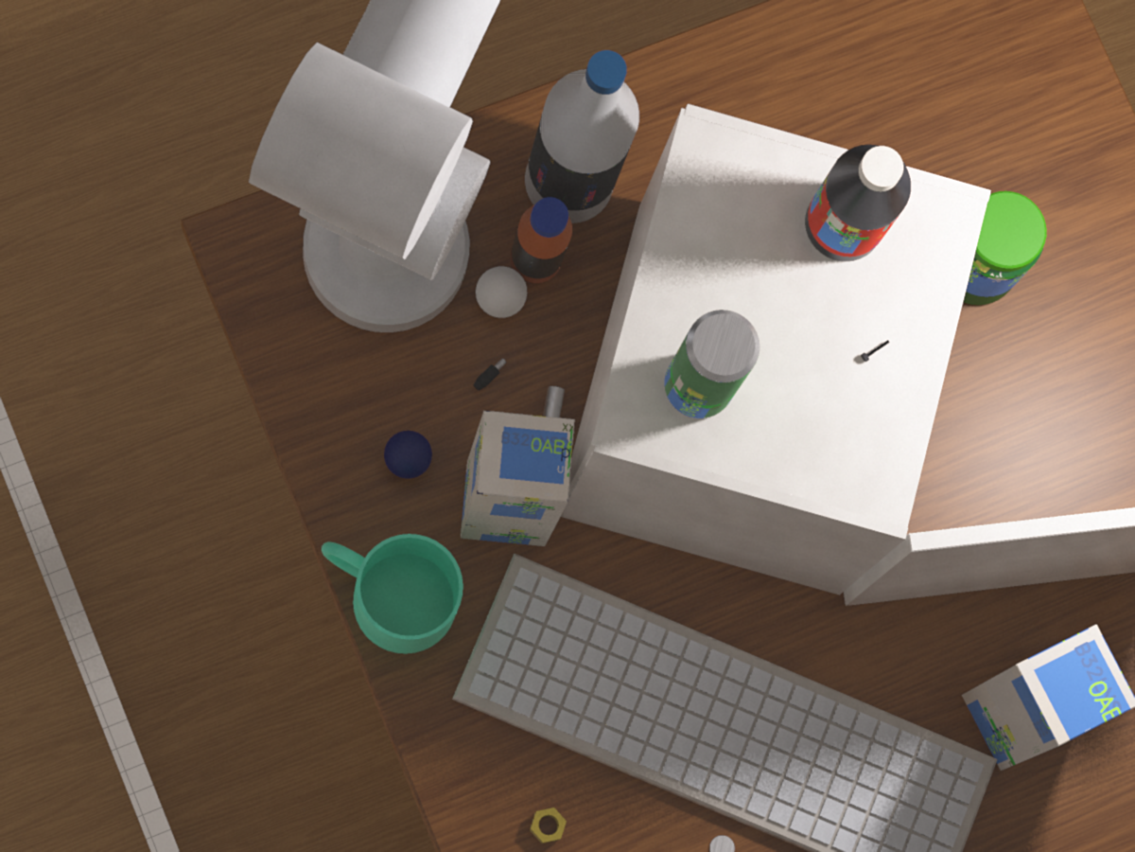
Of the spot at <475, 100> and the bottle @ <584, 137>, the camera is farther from the spot at <475, 100>.
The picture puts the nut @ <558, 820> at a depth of 2.56 metres.
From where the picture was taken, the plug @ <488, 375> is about 2.63 metres away.
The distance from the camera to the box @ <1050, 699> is 2.43 metres.
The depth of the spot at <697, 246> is 2.39 metres.
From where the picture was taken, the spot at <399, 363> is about 2.64 metres away.
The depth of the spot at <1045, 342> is 2.69 metres.
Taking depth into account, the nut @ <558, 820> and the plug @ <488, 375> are 0.37 metres apart.
